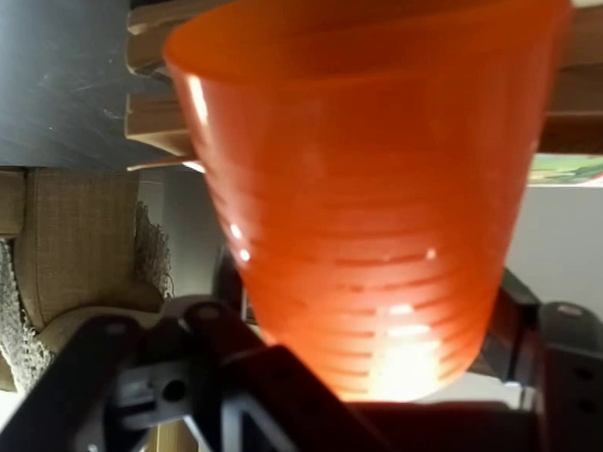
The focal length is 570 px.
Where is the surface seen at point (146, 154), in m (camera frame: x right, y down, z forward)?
(-0.115, -0.053, 0.413)

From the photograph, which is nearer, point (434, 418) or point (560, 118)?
point (434, 418)

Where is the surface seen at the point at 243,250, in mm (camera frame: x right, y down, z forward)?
(-13, 5, 122)

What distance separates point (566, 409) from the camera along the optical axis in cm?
8.9

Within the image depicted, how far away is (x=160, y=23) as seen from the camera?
0.601 ft

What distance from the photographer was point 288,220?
10.6 centimetres

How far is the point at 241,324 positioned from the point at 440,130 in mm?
55

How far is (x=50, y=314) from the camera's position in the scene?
41.04 inches

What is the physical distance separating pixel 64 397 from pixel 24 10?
0.159m

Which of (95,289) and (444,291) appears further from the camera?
(95,289)

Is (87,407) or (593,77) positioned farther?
(593,77)

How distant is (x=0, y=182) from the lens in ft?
3.391

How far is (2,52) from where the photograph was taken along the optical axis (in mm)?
229

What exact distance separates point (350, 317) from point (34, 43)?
181 mm

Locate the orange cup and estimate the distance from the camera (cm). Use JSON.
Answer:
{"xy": [372, 161], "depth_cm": 9.4}

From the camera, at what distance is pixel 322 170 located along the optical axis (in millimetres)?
95

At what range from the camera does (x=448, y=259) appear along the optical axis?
0.112 m

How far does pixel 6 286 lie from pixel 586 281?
102.3 centimetres
